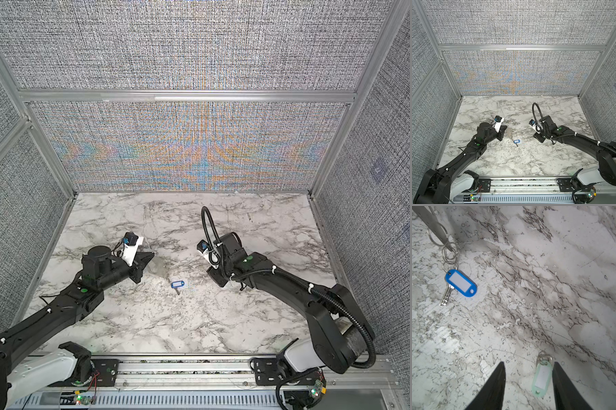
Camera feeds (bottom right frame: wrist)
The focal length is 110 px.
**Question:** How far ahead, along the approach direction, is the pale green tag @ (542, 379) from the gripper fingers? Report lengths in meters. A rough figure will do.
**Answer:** 0.04 meters

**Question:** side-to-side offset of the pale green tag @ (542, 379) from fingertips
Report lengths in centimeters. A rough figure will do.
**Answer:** Right by 2 centimeters

